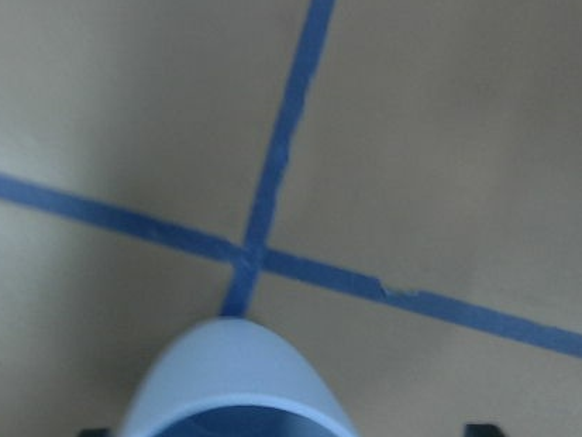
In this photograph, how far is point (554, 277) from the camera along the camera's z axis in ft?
0.91

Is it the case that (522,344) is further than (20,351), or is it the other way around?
(522,344)

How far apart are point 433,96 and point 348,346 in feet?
0.35

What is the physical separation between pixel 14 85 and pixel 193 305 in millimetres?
111

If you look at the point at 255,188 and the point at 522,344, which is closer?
the point at 255,188

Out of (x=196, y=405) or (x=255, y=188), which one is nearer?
(x=196, y=405)

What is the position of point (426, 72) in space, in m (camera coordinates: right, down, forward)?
(0.052, -0.057, 0.259)

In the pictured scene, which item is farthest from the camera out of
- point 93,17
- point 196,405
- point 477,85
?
point 477,85

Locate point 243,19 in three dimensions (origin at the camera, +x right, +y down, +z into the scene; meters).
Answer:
(-0.018, -0.076, 0.248)

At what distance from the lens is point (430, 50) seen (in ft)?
0.85

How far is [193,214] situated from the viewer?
0.846 feet

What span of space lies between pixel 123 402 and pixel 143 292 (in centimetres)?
4.7

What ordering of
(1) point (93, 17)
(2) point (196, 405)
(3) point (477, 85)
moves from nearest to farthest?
1. (2) point (196, 405)
2. (1) point (93, 17)
3. (3) point (477, 85)

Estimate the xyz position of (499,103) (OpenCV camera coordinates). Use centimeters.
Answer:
(8.1, -4.5, 26.5)

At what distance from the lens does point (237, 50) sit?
250 millimetres

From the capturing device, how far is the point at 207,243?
260mm

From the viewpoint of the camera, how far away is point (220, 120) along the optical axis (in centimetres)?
25.3

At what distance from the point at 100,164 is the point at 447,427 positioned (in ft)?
0.59

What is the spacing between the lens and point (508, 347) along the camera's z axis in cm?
28.1

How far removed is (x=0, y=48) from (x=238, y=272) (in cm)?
12.7

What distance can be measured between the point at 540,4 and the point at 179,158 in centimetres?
15.1

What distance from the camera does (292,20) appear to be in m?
0.25

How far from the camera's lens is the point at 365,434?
0.28 meters
